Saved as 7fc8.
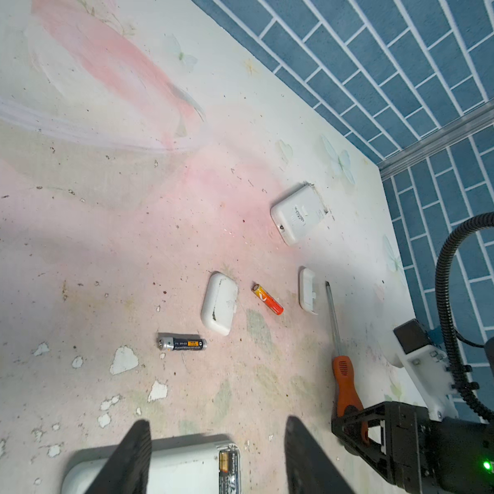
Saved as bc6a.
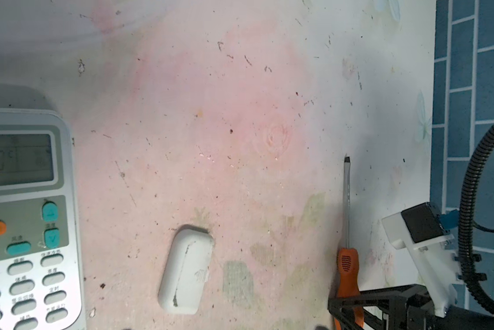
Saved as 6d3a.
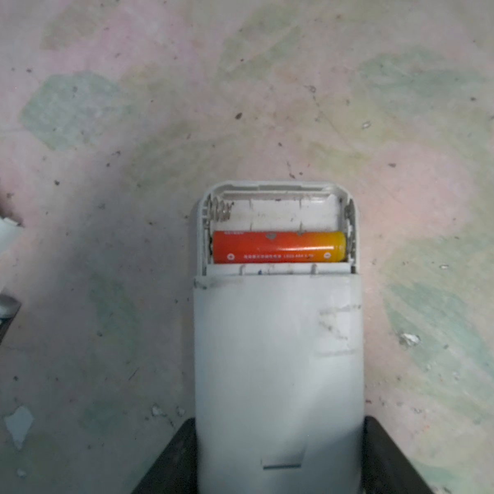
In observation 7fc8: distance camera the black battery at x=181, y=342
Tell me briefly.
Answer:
22.9 centimeters, roughly.
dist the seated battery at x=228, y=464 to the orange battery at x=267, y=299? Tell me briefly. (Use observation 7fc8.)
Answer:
About 15.1 centimeters apart.
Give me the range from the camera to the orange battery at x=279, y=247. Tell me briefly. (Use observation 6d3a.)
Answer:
9.2 centimeters from the camera.
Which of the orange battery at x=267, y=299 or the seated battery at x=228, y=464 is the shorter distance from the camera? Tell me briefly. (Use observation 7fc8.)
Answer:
Looks like the seated battery.
